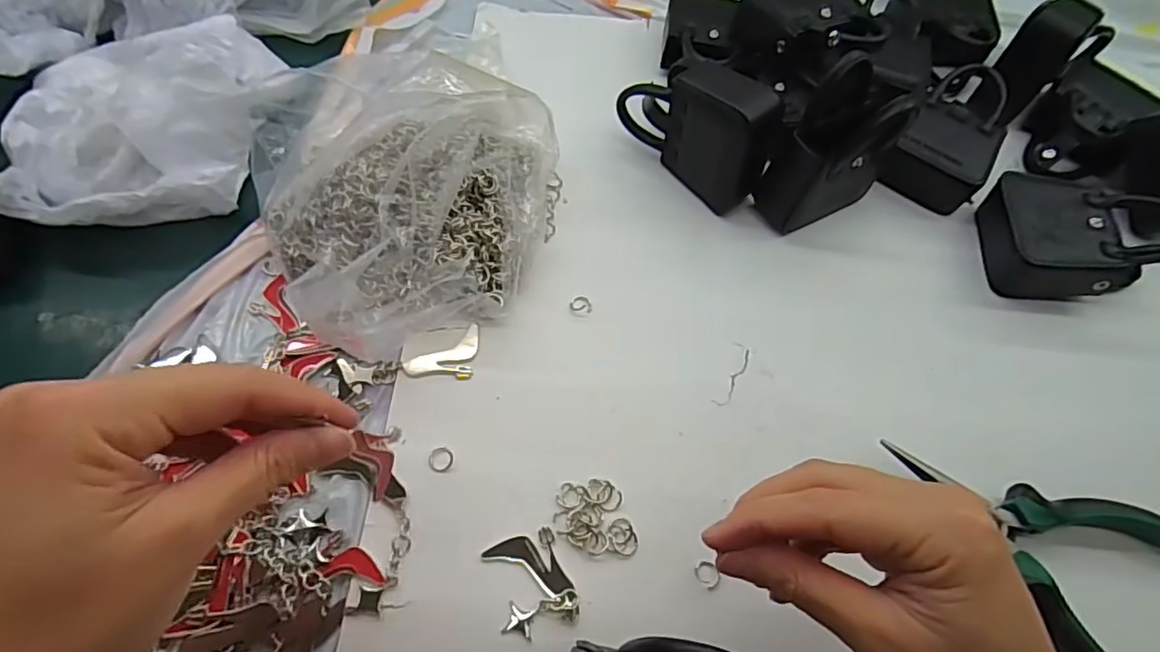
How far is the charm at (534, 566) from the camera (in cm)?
27.7
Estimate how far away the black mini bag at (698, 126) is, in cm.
36.9
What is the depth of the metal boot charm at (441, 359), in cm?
32.5
